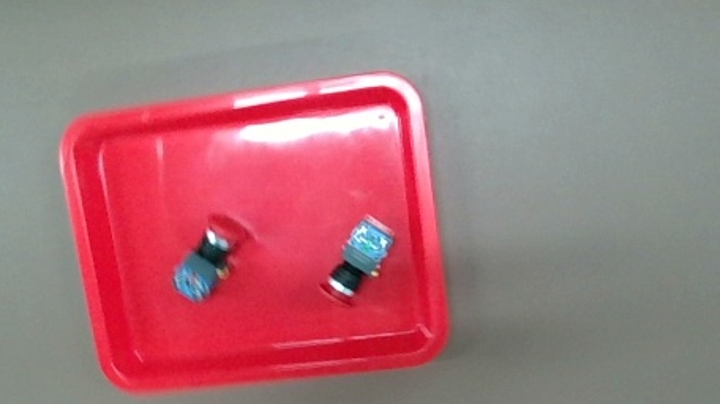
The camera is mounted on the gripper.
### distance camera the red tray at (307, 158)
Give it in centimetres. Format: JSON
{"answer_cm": 56.6}

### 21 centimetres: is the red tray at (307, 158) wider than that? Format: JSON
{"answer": true}

